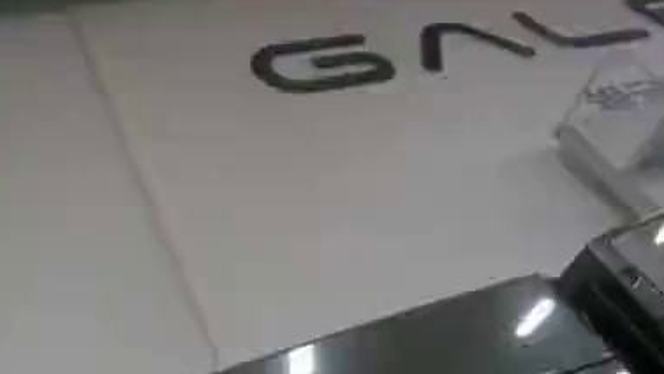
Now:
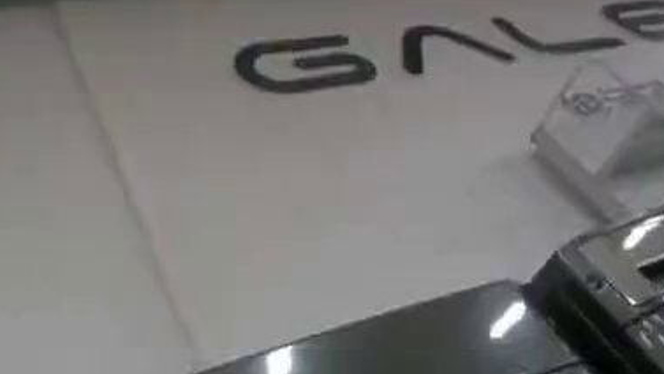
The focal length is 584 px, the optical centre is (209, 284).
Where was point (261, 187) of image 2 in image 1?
[280, 188]
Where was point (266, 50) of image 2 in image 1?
[283, 50]
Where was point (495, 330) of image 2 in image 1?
[522, 327]
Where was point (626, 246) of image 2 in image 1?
[659, 239]
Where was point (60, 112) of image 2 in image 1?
[79, 116]
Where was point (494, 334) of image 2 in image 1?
[521, 331]
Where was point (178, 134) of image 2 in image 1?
[196, 136]
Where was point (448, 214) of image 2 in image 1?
[470, 212]
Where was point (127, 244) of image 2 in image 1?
[147, 246]
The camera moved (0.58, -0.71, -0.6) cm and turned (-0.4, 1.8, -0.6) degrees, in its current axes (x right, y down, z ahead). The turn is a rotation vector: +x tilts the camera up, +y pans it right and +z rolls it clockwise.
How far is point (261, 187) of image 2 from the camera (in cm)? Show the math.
In image 1: (280, 188)
Lens distortion: small
With the camera's turn undone = (280, 188) rotated by (0.4, -1.8, 0.6) degrees = (263, 185)
Parallax in x = 263 - 261 = 2 px, too small to triangulate
Depth ≈ 195.5 cm
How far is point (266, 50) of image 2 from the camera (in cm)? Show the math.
In image 1: (283, 50)
Lens distortion: small
With the camera's turn undone = (283, 50) rotated by (0.4, -1.8, 0.6) degrees = (267, 47)
Parallax in y = 47 - 50 = -3 px, too small to triangulate
Depth ≈ 251.7 cm
